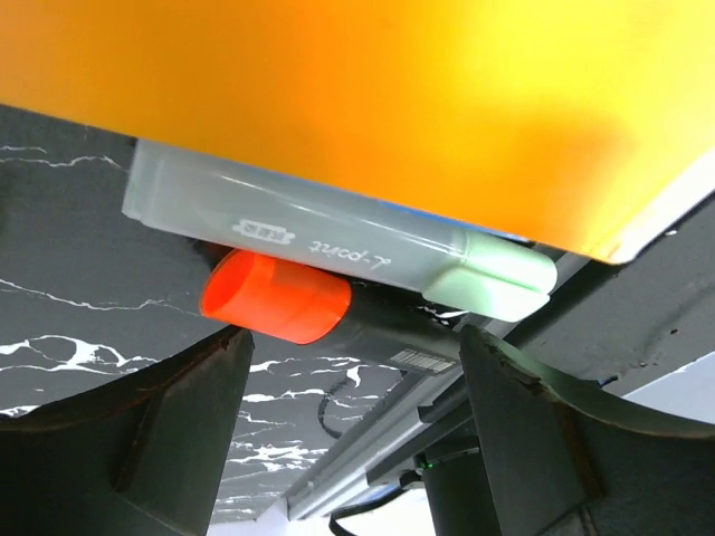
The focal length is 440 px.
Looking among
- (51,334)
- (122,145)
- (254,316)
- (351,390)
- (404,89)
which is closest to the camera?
(404,89)

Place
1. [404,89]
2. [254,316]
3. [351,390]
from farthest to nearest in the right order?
[351,390] > [254,316] > [404,89]

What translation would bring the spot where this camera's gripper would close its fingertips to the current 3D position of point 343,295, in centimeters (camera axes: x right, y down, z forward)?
(-0.2, -1.3, -2.7)

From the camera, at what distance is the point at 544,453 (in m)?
0.081

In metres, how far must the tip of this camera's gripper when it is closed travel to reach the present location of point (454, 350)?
0.041

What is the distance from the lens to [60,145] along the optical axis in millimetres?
85

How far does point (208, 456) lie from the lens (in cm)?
10.9

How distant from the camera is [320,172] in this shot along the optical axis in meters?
0.070

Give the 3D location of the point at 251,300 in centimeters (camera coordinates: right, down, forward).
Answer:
(-2.7, 0.7, 10.9)

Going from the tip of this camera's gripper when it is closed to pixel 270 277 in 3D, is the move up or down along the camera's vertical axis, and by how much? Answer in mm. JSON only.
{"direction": "up", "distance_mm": 18}

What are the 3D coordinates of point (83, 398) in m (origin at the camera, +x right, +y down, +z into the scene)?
(-0.050, 0.023, 0.079)

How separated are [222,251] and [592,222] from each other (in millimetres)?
88

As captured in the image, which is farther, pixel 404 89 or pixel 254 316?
pixel 254 316

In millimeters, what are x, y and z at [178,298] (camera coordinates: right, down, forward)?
(-54, 8, 130)

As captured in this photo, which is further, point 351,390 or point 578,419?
point 351,390

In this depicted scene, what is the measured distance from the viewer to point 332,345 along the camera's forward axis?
133mm

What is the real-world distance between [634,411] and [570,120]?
0.051 m

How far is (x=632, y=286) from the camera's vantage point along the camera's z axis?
0.538 feet

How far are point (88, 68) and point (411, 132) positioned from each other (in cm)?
4.4

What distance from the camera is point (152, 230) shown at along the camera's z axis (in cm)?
10.7

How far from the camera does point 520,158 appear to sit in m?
0.068

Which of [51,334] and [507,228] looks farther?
[51,334]

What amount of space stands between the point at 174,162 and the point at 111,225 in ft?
0.117

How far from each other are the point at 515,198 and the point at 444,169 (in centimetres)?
1.4

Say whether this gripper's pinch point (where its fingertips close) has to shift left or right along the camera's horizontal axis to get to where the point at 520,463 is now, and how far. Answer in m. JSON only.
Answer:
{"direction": "right", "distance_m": 0.036}

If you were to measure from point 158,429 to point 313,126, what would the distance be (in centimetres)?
6.2

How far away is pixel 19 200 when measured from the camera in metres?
0.094
